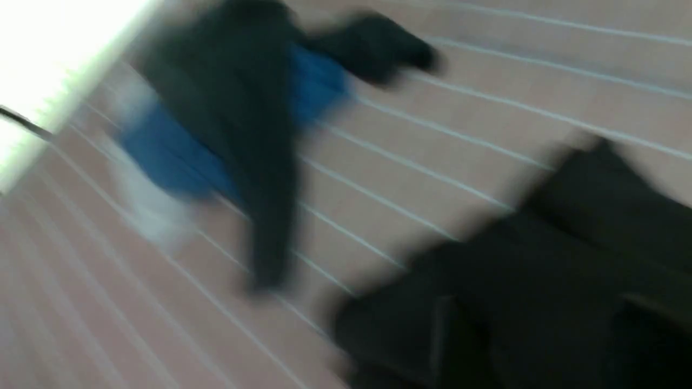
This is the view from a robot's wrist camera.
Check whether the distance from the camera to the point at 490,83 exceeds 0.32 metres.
Yes

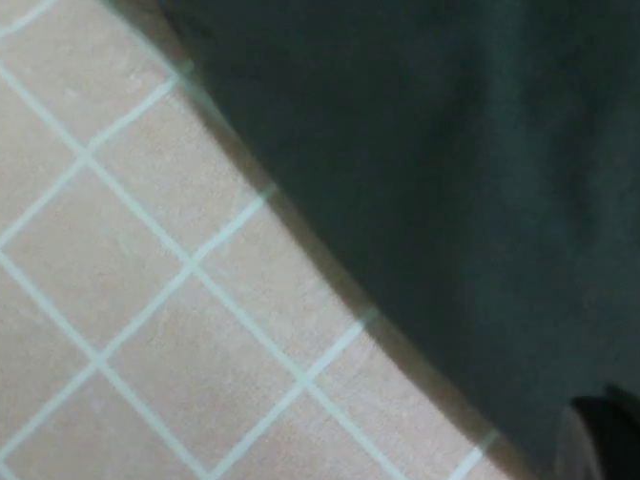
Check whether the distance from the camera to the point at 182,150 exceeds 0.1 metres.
Yes

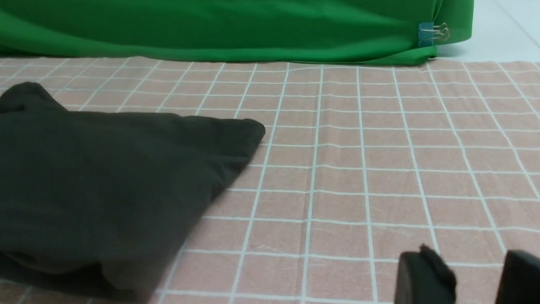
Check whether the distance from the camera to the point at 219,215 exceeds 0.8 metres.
No

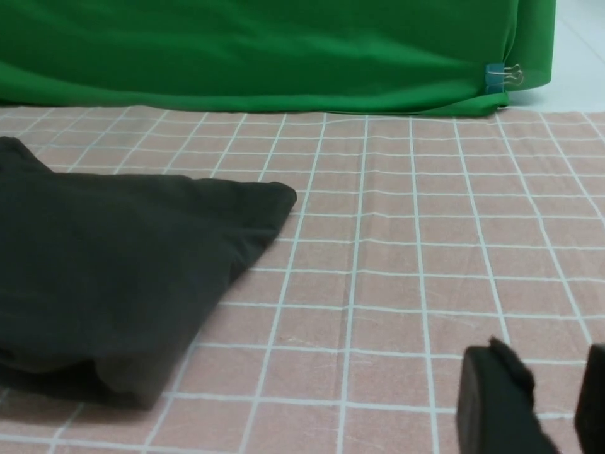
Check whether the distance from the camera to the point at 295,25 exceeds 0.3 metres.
Yes

